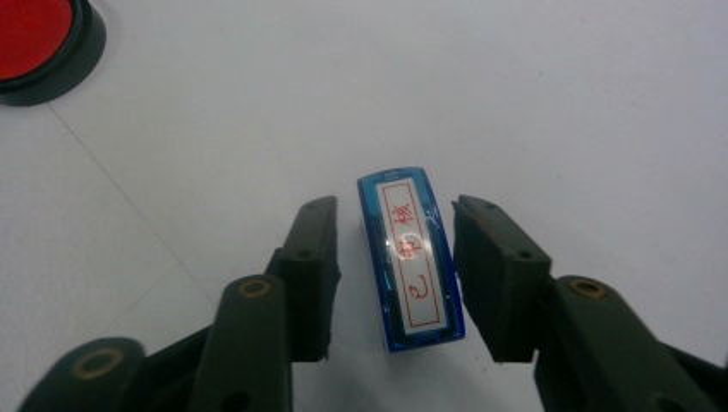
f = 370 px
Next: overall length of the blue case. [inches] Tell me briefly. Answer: The real-world length of the blue case comes to approximately 1.8 inches.
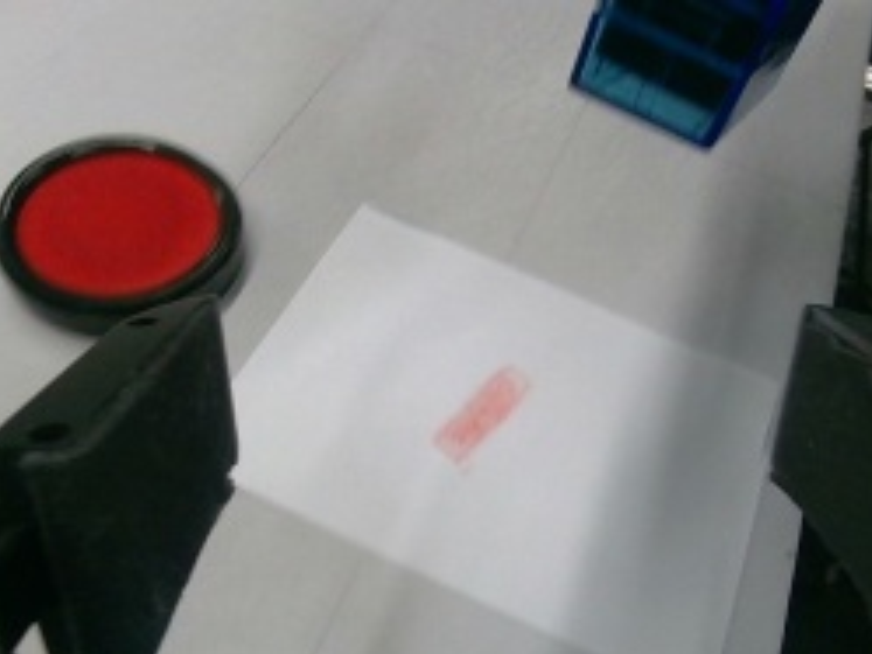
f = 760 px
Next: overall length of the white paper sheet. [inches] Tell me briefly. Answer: The real-world length of the white paper sheet comes to approximately 5.8 inches.
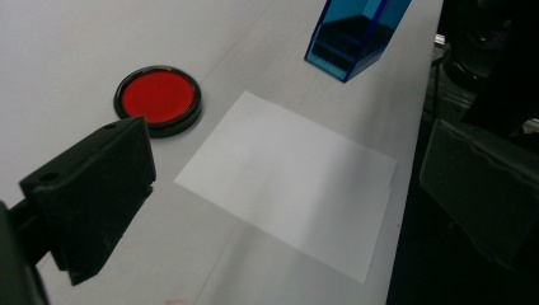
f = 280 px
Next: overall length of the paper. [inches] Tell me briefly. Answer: The real-world length of the paper comes to approximately 5.8 inches.
